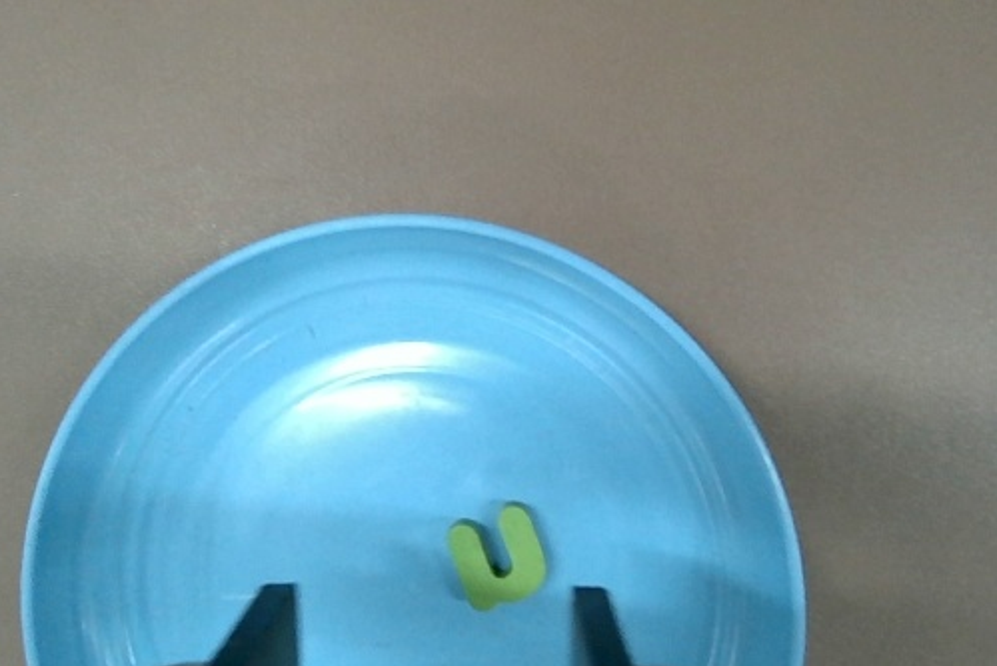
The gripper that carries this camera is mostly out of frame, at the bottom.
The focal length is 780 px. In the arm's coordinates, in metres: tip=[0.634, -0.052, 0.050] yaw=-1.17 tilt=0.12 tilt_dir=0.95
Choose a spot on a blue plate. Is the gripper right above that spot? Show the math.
Blue plate: pixel (368, 381)
Spot straight below the gripper: (454, 587)
Offset right in the image ≈ -0.024 m
Offset up in the image ≈ 0.057 m
Image right, in the arm's axes = (cos(yaw), sin(yaw)) = (cos(-1.17), sin(-1.17)) = (0.390, -0.921)
Image up, in the arm's axes = (-sin(yaw), cos(yaw)) = (0.921, 0.390)
Move = offset right · image right + offset up · image up = -0.024 · (0.390, -0.921) + 0.057 · (0.921, 0.390) = (0.043, 0.044) m
Goal = tip + move = (0.634, -0.052) + (0.043, 0.044) = (0.677, -0.008) m
Length of the move = √(0.043² + 0.044²) = 0.062 m
Lined up (within 0.02 m)? 0.062 ≥ 0.02, so no
